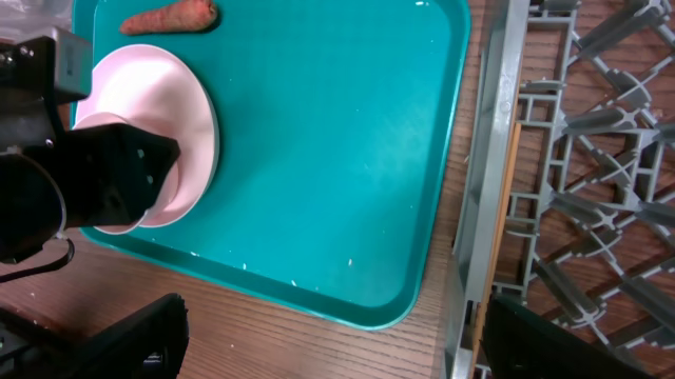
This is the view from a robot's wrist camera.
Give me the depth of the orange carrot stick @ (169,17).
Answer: 32.1cm
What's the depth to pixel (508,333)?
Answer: 8.2cm
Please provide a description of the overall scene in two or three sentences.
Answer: A teal tray with rounded corners rests on a wood-grained surface, holding pink dishware and an orange, carrot-like object near its upper left. To the right stands a grey rack with a lattice of plastic bars and prongs. Black mechanical parts, apparently belonging to robotic equipment, intrude from the left and bottom edges.
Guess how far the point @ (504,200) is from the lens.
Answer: 18.6cm
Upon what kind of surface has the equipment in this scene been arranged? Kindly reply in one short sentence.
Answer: It is arranged on a brown surface with a wood-grain appearance.
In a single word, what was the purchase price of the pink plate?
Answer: Unknown
